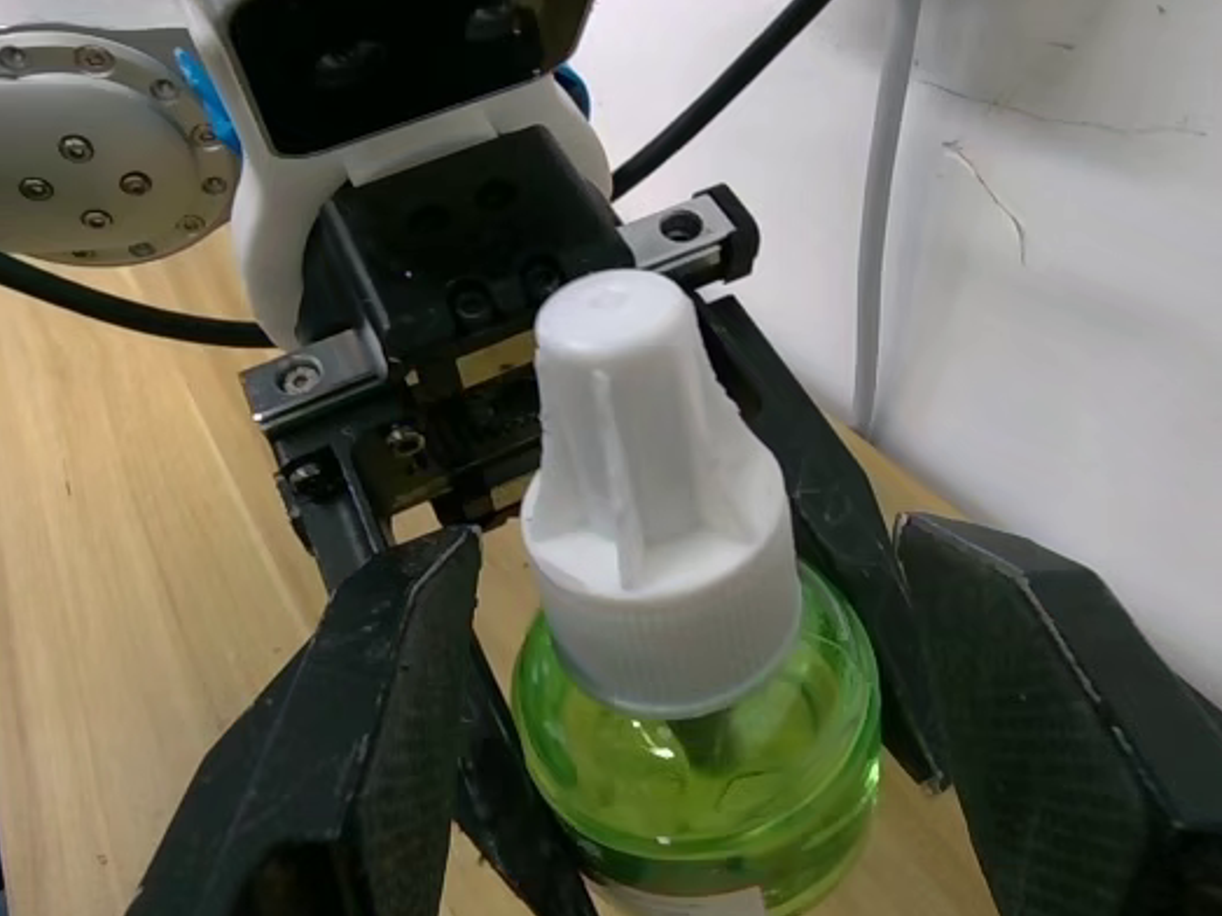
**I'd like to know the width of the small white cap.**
2.6 cm, roughly.

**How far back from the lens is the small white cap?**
Maybe 8.4 cm.

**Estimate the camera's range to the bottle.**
Roughly 9.1 cm from the viewpoint.

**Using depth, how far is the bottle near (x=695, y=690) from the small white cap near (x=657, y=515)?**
About 2.0 cm apart.

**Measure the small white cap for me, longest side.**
About 4.5 cm, I think.

